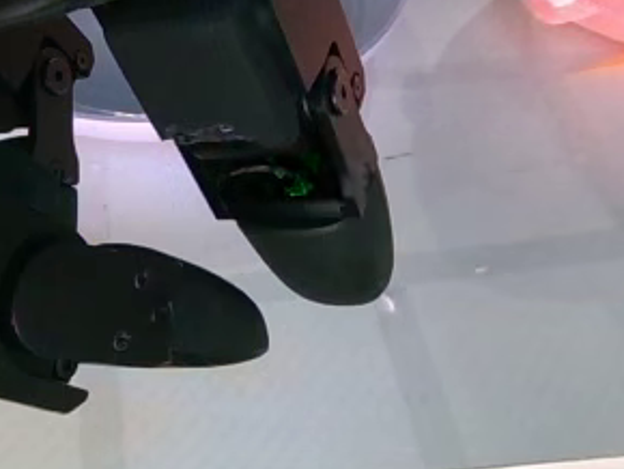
Q1. From where the camera stands, is point (x=515, y=50) or point (x=444, y=220) closer?
A: point (x=515, y=50) B: point (x=444, y=220)
A1. B

Q2. Where along the depth axis is point (x=412, y=112), counting from the camera?
A: 47 centimeters B: 31 centimeters
A2. B

Q3. dist point (x=431, y=119) to point (x=493, y=67)?
A: 4 centimeters B: 8 centimeters C: 15 centimeters
A3. A

